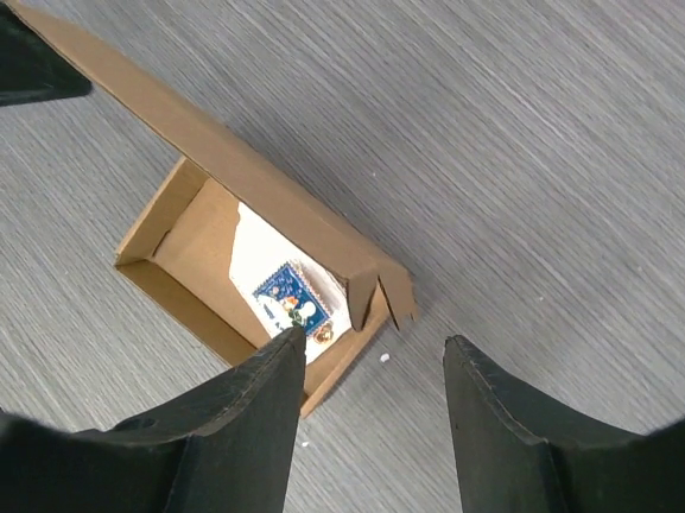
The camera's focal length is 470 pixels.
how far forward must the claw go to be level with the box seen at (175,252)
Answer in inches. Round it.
about 4 in
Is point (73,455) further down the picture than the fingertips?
yes
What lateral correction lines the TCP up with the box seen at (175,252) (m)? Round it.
0.11 m to the left
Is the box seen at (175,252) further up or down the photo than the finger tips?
up
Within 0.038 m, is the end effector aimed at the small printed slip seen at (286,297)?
no
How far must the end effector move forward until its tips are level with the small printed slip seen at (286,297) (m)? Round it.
about 0.07 m
